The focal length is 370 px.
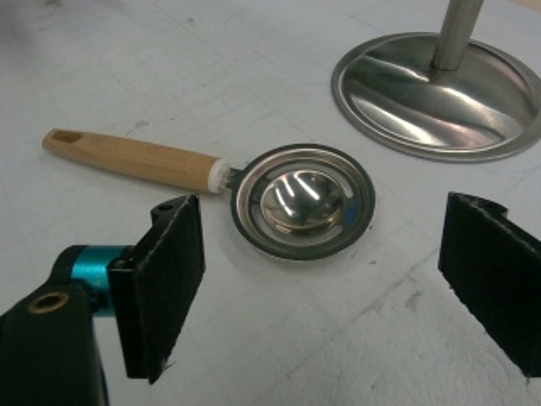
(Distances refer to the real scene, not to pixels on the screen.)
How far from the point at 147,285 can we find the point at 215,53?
0.267 m

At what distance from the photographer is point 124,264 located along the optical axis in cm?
7.0

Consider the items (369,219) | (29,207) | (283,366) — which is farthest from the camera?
(29,207)

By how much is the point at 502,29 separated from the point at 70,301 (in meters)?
0.363

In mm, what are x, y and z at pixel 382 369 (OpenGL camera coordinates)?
(44, -65, -141)

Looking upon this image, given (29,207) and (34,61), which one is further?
(34,61)

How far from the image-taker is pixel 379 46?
280 millimetres

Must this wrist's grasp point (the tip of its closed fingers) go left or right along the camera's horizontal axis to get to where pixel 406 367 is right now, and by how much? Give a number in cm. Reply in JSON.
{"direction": "right", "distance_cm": 4.0}

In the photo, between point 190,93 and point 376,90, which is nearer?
point 376,90

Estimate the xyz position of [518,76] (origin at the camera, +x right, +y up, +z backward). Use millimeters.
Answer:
(175, 89, -251)

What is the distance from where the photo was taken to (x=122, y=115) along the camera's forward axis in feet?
0.837

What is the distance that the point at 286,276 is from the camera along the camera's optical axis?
0.557 ft

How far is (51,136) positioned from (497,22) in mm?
352

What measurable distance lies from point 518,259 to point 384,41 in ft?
0.846

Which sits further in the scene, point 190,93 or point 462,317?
point 190,93

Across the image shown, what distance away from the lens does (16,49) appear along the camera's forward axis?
12.70 inches

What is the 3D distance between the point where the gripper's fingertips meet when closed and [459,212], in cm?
4.1

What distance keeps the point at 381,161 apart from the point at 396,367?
4.53 inches

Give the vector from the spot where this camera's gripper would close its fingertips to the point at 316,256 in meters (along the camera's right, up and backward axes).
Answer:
(0.009, -0.018, -0.057)

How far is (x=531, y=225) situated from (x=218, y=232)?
0.156m

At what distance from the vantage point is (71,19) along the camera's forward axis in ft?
1.159

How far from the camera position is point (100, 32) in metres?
0.333

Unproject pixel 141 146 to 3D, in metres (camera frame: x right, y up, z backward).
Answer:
(-0.073, 0.032, -0.210)

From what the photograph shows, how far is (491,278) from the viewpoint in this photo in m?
0.079

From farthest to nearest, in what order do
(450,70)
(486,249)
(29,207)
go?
1. (450,70)
2. (29,207)
3. (486,249)

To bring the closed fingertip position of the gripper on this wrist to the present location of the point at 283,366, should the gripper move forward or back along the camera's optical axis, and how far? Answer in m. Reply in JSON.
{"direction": "forward", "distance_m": 0.033}

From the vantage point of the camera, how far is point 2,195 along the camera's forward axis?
0.216 metres
